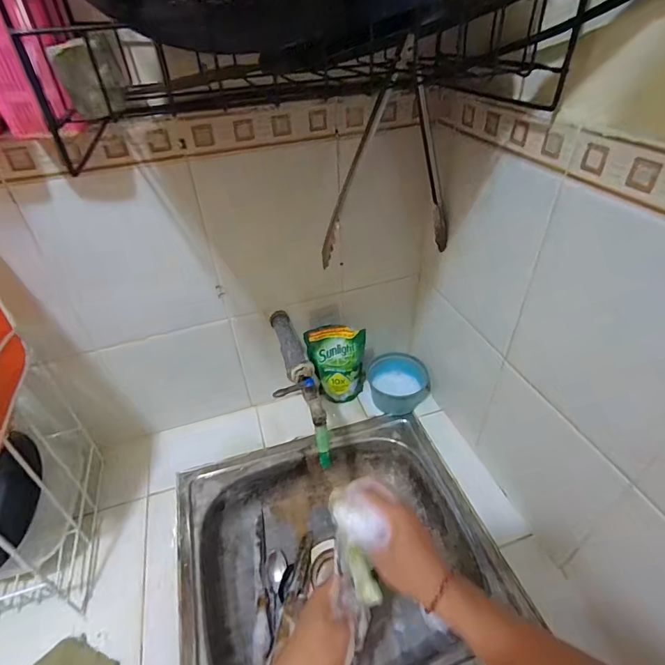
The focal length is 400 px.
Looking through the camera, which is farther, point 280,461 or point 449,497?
point 280,461

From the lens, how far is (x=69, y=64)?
25.7 cm

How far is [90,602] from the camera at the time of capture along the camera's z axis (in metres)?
0.543

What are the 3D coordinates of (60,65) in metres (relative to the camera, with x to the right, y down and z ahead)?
(-0.171, -0.168, 0.252)

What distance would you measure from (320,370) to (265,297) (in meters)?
0.190

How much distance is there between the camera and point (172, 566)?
57.7 cm

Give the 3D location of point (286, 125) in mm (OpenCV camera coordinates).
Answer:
(-57, -259, 502)

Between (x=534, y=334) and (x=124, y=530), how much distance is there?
0.659m

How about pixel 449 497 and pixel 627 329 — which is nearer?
pixel 627 329

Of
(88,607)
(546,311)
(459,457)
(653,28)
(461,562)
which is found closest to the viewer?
(653,28)

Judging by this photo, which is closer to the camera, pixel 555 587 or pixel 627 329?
pixel 627 329

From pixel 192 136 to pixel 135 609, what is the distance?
613 mm

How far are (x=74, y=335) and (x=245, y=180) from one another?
0.328 m

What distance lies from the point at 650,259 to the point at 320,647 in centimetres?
44.5

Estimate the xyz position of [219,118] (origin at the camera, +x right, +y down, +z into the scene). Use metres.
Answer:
(-0.131, -0.250, 0.466)

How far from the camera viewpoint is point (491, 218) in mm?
500

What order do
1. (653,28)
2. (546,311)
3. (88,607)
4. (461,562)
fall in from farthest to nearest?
(461,562)
(88,607)
(546,311)
(653,28)

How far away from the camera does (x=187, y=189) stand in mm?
507

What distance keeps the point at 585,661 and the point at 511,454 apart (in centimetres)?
30.9

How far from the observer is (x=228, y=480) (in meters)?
0.679

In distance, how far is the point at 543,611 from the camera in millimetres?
545

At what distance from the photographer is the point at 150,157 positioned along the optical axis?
46.7 cm

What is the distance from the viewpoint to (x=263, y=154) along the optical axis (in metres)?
0.516
